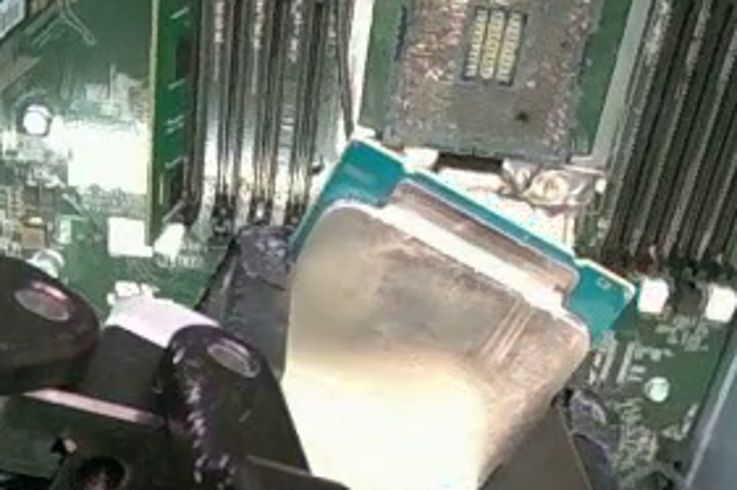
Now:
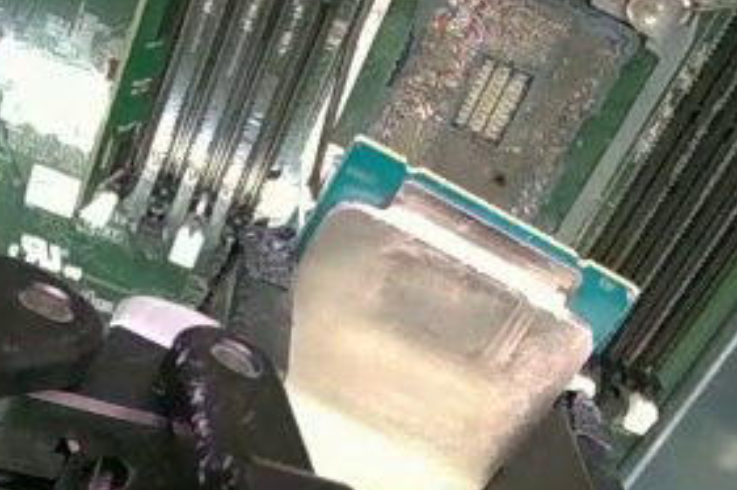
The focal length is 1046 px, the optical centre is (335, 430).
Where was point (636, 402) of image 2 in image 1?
[713, 291]
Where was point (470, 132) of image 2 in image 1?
[482, 80]
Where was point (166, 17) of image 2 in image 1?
[180, 57]
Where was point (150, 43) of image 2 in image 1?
[172, 84]
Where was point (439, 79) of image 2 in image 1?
[440, 41]
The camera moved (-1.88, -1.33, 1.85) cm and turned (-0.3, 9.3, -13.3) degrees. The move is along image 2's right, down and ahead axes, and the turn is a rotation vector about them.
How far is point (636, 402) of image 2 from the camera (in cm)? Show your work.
Match in image 1: (713, 291)
Lens distortion: small
Corrected for the turn = (713, 291) rotated by (0.3, -9.3, 13.3) degrees = (553, 359)
Parallax in x = 553 − 636 = -83 px
Pixels from centre = 553 − 335 = 218 px
Depth = (focal length × move right − pixels from centre × move ahead) ÷ parallax = (1046 × (-1.88) − 218 × 1.85) ÷ (-83) = (-1966.48 − 403.3) ÷ (-83) = -2369.78 ÷ (-83) = 28.6 cm
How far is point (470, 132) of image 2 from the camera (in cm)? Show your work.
Match in image 1: (482, 80)
Lens distortion: small
Corrected for the turn = (482, 80) rotated by (0.3, -9.3, 13.3) degrees = (389, 103)
Parallax in x = 389 − 470 = -81 px
Pixels from centre = 389 − 335 = 54 px
Depth = (focal length × move right − pixels from centre × move ahead) ÷ parallax = (1046 × (-1.88) − 54 × 1.85) ÷ (-81) = (-1966.48 − 99.9) ÷ (-81) = -2066.38 ÷ (-81) = 25.5 cm
